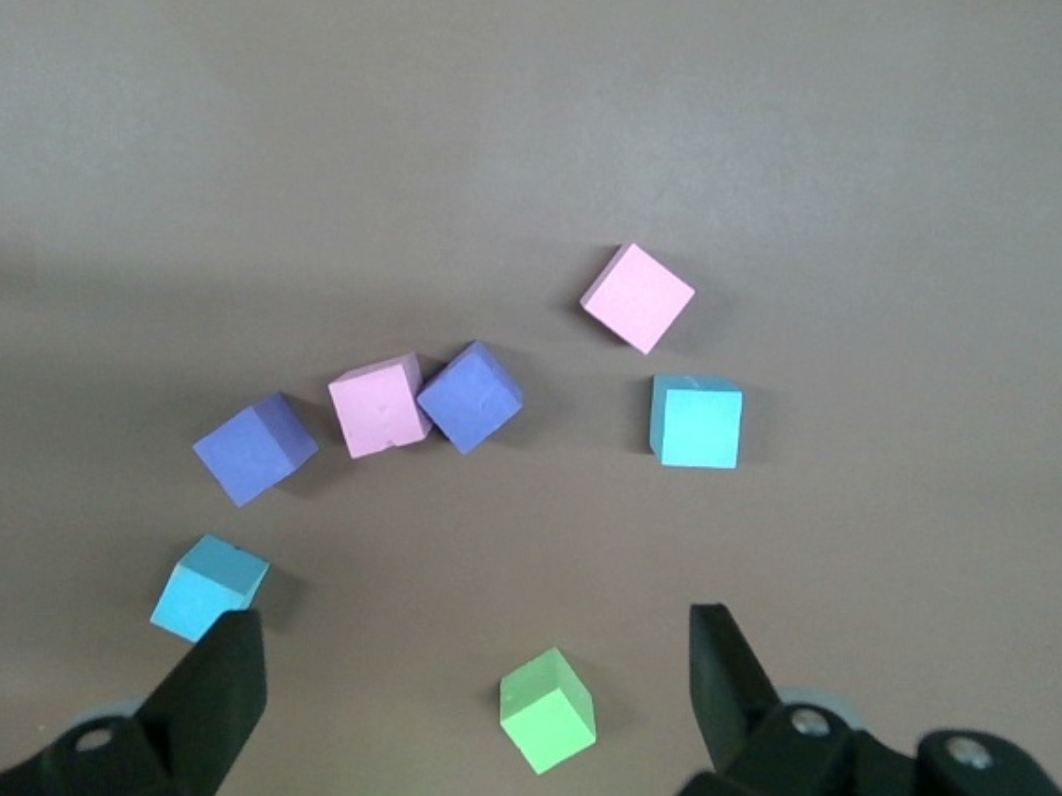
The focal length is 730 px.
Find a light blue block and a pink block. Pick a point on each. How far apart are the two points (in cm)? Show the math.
Light blue block: pixel (695, 409), depth ≈ 55.3 cm
Pink block: pixel (637, 296), depth ≈ 53.6 cm
Difference in the image plane ≈ 9.7 cm
Depth difference = 55.3 − 53.6 = 1.7 cm
Total distance = √(difference in the image plane² + depth difference²) = √(9.7² + 1.7²) = 9.8 cm
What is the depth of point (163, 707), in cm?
11.4
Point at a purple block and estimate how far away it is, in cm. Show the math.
Pixel: (263, 442)
Opposite edges: (215, 477), (299, 420)
Span in pixels = √((299 − 215)² + (477 − 420)²) = 102 px
True span ≈ 7.7 cm
Depth = focal length × true span ÷ span in pixels = 730 × 7.7 ÷ 102 = 55.1 cm
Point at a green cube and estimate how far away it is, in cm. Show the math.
Pixel: (549, 723)
Opposite edges: (520, 669), (573, 753)
Span in pixels = √((573 − 520)² + (753 − 669)²) = 99 px
True span ≈ 8.0 cm
Depth = focal length × true span ÷ span in pixels = 730 × 8.0 ÷ 99 = 59.0 cm
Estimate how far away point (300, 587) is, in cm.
64.8
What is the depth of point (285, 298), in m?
0.604
